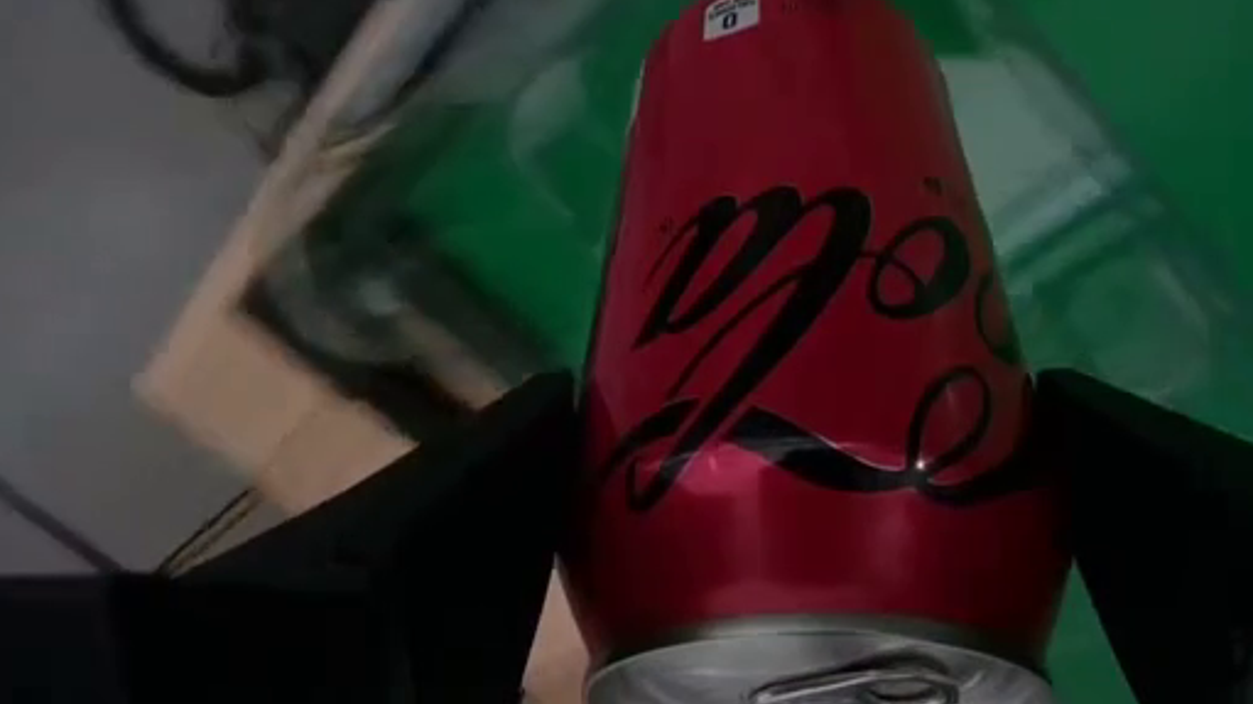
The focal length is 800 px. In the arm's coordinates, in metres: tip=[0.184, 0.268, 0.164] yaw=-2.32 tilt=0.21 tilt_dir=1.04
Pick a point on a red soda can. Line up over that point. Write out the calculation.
Red soda can: pixel (790, 315)
Where the gripper would land: (797, 411)
Offset right in the image ≈ 0.001 m
Offset up in the image ≈ 0.023 m
Image right, in the arm's axes = (cos(yaw), sin(yaw)) = (cos(-2.32), sin(-2.32)) = (-0.681, -0.732)
Image up, in the arm's axes = (-sin(yaw), cos(yaw)) = (0.732, -0.681)
Move = offset right * image right + offset up * image up = 0.001 * (-0.681, -0.732) + 0.023 * (0.732, -0.681) = (0.016, -0.016) m
Goal = tip + move = (0.184, 0.268) + (0.016, -0.016) = (0.200, 0.252) m
Distance to move = sqrt(0.016^2 + (-0.016)^2) = 0.023 m
Lined up before the move (within 0.02 m)? 0.023 >= 0.02, so no
